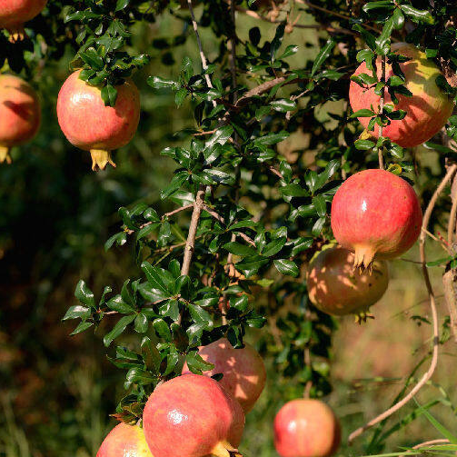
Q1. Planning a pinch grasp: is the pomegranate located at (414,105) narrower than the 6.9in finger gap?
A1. yes

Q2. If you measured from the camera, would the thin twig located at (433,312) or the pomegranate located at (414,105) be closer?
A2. The pomegranate sits closer.

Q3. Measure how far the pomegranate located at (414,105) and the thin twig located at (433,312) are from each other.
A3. Just about 10.3in.

